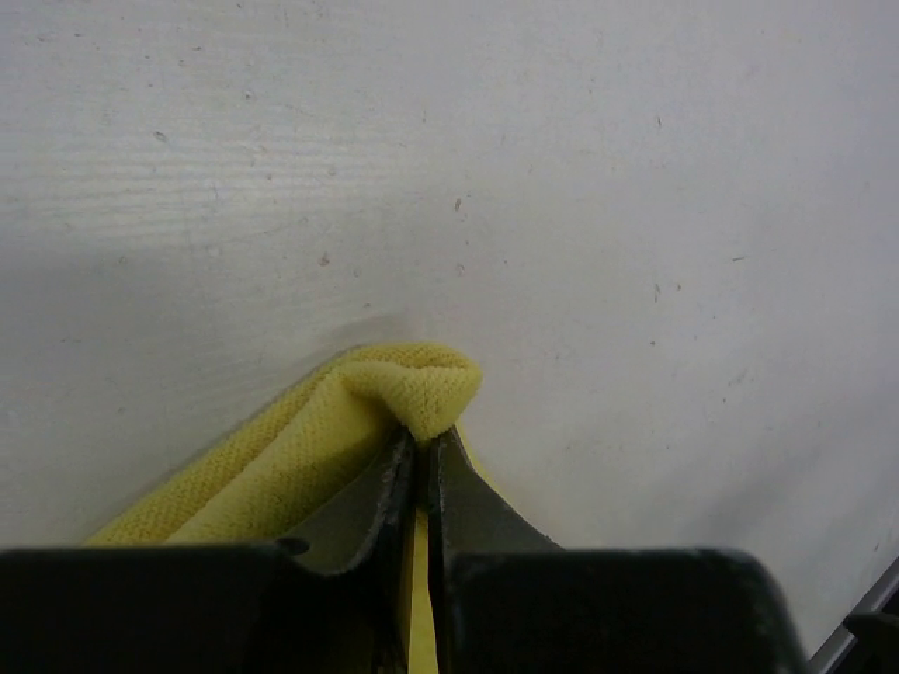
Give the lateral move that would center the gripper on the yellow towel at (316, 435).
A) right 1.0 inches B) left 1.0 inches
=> B
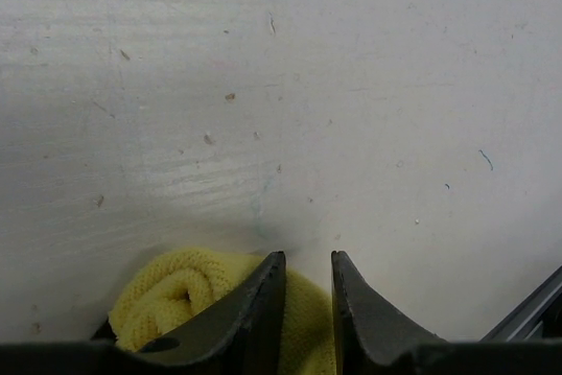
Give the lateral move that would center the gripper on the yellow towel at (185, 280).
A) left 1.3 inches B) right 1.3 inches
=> A
